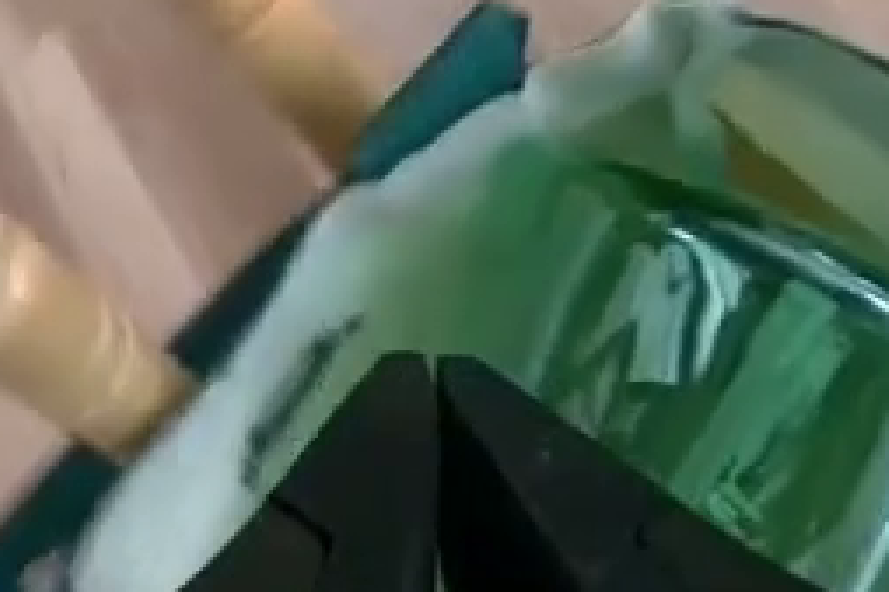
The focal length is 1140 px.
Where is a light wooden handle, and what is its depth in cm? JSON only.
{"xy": [12, 310], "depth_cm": 12.5}
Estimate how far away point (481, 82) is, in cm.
15.5
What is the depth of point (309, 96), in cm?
16.7
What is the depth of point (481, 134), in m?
0.153
